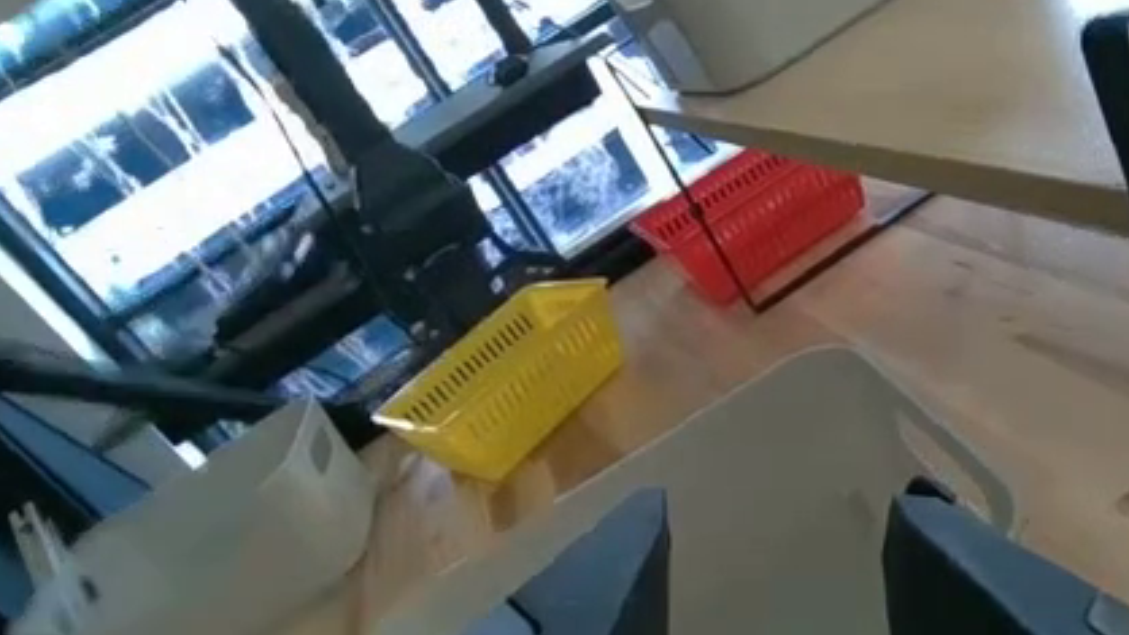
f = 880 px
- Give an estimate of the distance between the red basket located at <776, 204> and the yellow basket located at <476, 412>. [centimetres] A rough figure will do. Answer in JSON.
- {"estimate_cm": 24}
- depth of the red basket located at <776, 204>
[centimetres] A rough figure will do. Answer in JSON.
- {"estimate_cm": 58}
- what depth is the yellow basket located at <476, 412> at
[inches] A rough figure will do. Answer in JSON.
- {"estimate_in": 21}
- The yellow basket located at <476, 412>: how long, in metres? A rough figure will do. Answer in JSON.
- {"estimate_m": 0.15}
